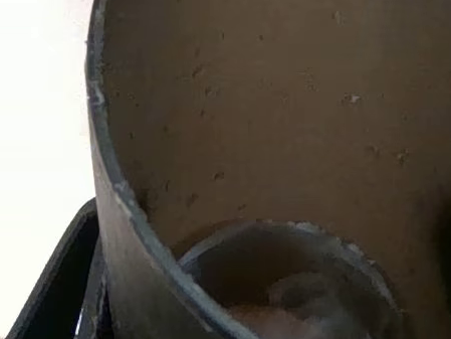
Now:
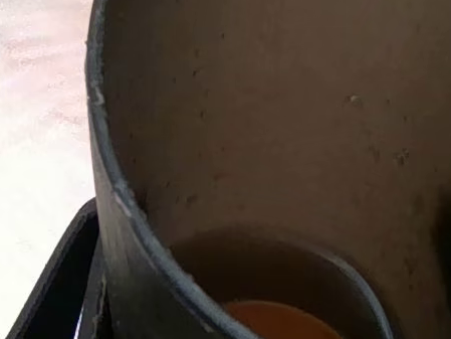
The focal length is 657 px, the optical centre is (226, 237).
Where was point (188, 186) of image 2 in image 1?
on the gripper
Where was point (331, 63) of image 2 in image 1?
moved
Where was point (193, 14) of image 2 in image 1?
on the gripper
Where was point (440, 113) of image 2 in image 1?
on the gripper
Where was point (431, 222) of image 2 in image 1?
on the gripper
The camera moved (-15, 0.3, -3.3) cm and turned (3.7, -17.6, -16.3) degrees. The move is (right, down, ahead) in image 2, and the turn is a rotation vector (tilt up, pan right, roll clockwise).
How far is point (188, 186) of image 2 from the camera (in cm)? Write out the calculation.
In image 1: it moves with the camera, so can't triangulate
Depth by eye ≈ 11.0 cm
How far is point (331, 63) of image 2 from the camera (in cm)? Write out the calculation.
In image 1: it moved, so can't triangulate
Depth by eye ≈ 9.9 cm
